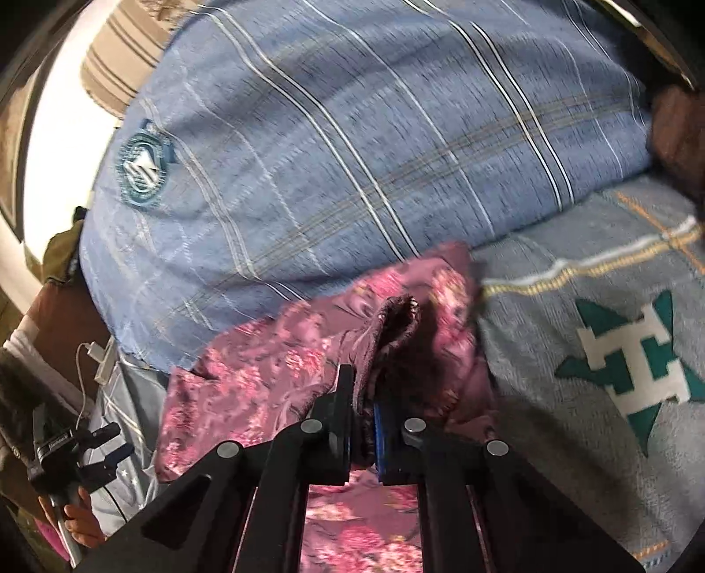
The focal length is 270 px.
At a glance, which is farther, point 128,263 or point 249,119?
point 128,263

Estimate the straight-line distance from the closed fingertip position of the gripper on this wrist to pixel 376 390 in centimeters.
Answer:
2.4

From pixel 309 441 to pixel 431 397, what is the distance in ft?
0.245

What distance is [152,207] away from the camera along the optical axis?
27.8cm

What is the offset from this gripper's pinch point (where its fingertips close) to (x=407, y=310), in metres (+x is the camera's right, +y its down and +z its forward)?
(0.025, -0.031, 0.006)

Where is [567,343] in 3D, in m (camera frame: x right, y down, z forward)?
(0.112, 0.023, 0.112)

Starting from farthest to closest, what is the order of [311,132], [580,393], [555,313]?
[311,132] → [555,313] → [580,393]

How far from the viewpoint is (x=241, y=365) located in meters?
0.285

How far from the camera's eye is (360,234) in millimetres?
233

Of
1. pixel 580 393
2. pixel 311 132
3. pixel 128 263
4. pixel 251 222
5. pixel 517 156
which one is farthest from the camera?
pixel 128 263

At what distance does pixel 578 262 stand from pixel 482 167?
0.102 m

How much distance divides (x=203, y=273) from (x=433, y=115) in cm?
30.4

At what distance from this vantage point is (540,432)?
0.092m

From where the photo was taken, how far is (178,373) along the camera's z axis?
34.2 cm

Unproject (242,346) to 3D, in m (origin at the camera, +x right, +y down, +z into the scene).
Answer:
(-0.137, 0.057, 0.303)

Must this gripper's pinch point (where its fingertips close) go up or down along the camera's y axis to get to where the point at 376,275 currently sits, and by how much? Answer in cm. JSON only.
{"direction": "up", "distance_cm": 5.3}

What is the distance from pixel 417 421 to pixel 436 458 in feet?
0.057

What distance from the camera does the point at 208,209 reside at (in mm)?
262

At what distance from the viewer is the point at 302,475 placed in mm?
61

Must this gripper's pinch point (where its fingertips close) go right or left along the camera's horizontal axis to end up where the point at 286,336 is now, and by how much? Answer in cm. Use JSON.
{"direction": "left", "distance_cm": 6.6}

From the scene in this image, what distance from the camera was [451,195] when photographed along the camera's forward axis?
0.646ft

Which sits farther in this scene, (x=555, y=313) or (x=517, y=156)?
(x=517, y=156)

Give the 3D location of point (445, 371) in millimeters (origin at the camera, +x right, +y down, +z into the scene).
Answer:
(46, 37, 131)

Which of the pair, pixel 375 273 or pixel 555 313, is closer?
pixel 555 313

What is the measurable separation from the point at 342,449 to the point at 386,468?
1.5 centimetres

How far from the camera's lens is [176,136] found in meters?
0.222

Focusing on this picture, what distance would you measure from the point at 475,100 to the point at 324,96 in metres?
0.123
